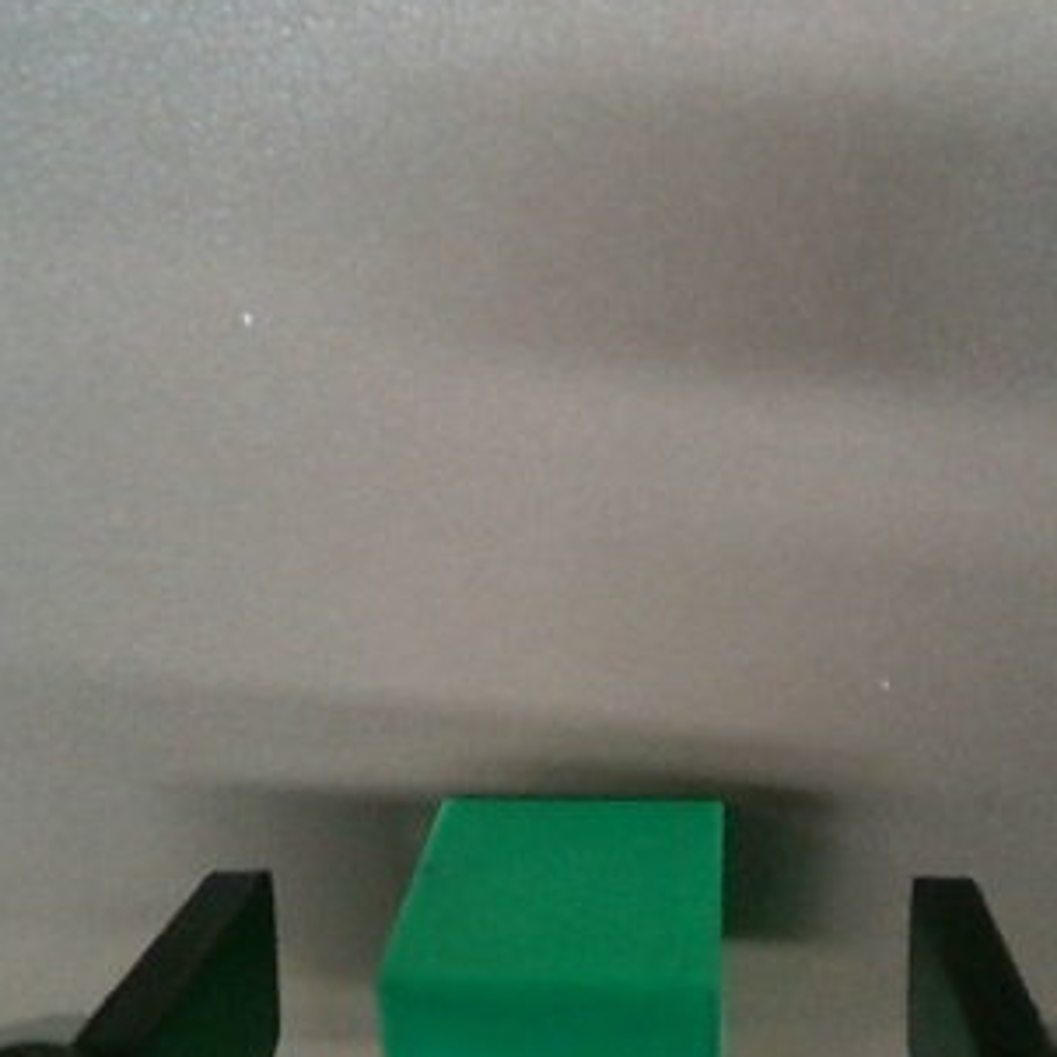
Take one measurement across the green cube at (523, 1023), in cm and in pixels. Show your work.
Actual span ≈ 3.5 cm
Edge pixels: (380, 1025), (723, 1022)
Span in pixels = √((723 − 380)² + (1025 − 1022)²) = 343 px
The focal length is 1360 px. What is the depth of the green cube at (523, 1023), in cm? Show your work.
Distance = focal length × actual span ÷ span in pixels = 1360 × 3.5 ÷ 343 = 13.9 cm
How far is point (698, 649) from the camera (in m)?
0.16
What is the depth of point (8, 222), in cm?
14.8
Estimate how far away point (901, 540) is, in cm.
15.6
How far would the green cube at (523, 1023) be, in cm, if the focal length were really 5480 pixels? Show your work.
Distance = focal length × actual span ÷ span in pixels = 5480 × 3.5 ÷ 343 = 55.9 cm
